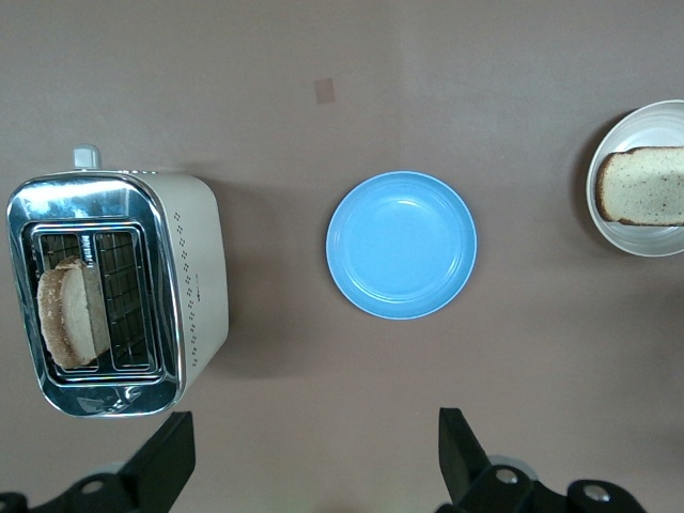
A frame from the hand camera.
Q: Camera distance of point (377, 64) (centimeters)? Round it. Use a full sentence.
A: Point (377, 64) appears at a camera distance of 53 cm.
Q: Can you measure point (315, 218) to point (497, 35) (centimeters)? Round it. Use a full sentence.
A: distance from point (315, 218) to point (497, 35) is roughly 33 cm
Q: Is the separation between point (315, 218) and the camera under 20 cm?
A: no
